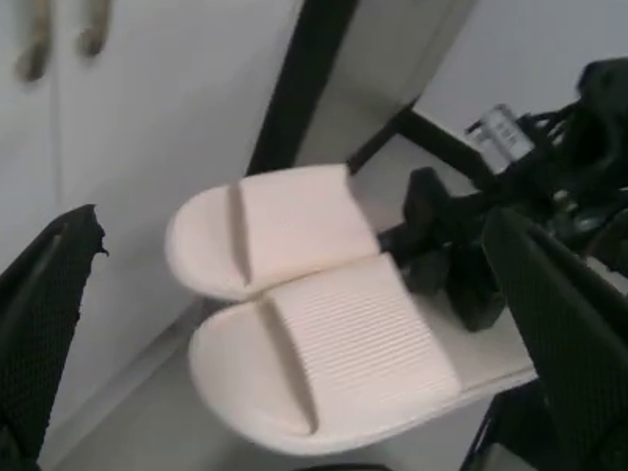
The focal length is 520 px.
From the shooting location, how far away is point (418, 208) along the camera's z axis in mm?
348

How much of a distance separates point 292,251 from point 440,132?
3.763 ft

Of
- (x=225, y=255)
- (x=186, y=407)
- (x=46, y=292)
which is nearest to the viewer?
(x=46, y=292)

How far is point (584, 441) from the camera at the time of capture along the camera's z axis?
0.09m

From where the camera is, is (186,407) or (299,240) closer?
(299,240)

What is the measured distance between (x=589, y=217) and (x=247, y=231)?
20.4 centimetres

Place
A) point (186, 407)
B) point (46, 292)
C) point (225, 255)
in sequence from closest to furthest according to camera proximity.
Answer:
point (46, 292) < point (225, 255) < point (186, 407)

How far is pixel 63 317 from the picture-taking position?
99 millimetres

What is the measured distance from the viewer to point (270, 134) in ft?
2.06

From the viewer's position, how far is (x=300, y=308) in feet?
0.97

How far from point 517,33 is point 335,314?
1.06 metres

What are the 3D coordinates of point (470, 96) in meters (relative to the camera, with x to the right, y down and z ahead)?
(0.364, -0.330, 1.268)

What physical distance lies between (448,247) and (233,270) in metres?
0.14

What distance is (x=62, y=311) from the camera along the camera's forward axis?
0.323 feet

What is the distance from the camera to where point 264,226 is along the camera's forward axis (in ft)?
1.06

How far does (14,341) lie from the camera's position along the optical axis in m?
0.08

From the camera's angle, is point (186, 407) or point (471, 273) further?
point (186, 407)

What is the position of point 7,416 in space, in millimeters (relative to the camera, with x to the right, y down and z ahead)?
(-49, 29, 75)

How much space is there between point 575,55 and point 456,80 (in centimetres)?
24.9

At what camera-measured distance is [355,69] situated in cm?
77.0

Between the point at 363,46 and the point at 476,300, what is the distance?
51.3cm

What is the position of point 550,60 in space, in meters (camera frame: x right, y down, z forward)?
(0.493, -0.369, 1.143)
